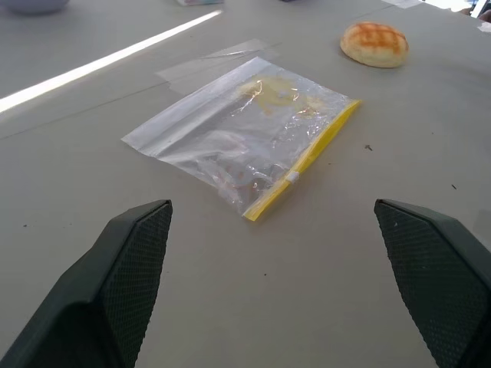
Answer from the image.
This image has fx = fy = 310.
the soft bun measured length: 93 millimetres
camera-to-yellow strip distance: 281 millimetres
